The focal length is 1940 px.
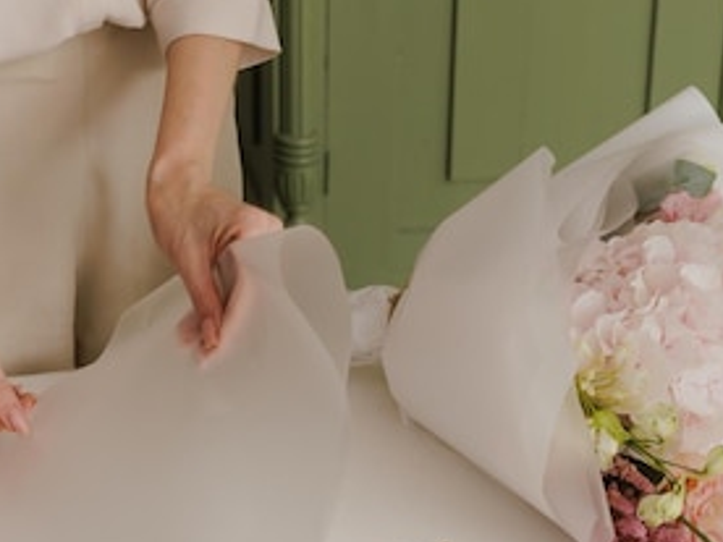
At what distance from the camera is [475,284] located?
134 cm

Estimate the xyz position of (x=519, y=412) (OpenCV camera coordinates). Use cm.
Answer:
(11, 9, 129)

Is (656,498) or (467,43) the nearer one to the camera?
(656,498)

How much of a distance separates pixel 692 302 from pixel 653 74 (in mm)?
1597

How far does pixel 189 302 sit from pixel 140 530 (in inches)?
9.7

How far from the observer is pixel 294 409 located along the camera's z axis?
1299mm

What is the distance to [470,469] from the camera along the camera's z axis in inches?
55.0

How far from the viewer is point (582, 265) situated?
1.34 m

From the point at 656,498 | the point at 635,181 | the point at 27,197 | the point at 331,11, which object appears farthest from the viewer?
the point at 331,11

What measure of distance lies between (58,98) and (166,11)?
5.4 inches

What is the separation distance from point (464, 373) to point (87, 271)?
62 centimetres

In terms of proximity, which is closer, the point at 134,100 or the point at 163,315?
the point at 163,315

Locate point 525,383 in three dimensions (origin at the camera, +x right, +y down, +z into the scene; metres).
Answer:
(0.11, 0.08, 1.29)

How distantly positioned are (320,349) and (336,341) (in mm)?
13

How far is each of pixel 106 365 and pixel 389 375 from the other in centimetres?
21

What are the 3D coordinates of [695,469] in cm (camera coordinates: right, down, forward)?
(22, 13, 127)

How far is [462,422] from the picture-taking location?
135cm

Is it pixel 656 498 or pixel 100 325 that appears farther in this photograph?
pixel 100 325

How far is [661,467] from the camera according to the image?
1.26m

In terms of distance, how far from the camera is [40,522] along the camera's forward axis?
131cm

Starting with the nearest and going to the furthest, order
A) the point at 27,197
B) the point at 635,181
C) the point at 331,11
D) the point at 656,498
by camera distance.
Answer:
1. the point at 656,498
2. the point at 635,181
3. the point at 27,197
4. the point at 331,11

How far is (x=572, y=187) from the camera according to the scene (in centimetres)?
140

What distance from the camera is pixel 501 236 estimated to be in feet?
4.43
